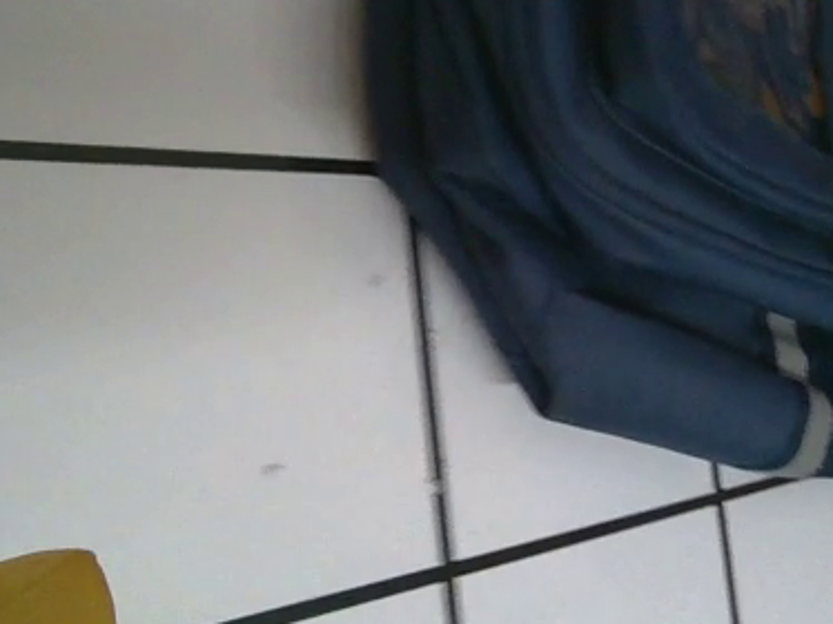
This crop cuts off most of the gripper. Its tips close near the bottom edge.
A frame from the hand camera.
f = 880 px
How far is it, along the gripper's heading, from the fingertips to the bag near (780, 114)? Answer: roughly 6.1 inches
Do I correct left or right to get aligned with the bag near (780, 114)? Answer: right
